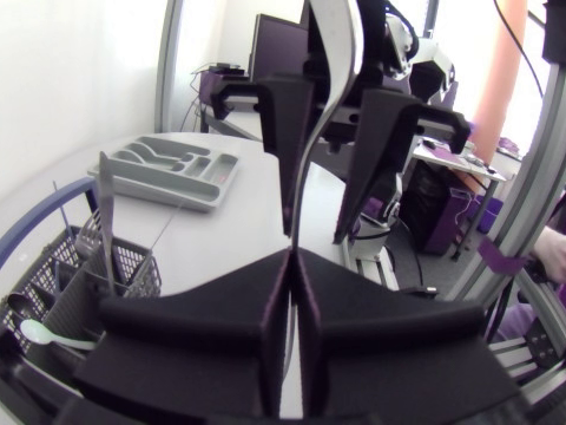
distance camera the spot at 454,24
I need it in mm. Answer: The camera is 1728 mm from the spot at 454,24.
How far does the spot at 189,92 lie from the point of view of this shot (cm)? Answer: Its depth is about 165.0 cm.
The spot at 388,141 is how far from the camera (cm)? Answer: It's 10.8 cm away.
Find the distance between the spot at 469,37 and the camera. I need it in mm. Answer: Estimated at 1748 mm.
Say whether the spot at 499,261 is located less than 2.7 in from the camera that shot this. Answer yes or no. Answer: no
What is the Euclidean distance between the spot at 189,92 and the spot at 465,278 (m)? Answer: The distance is about 1.895 m.
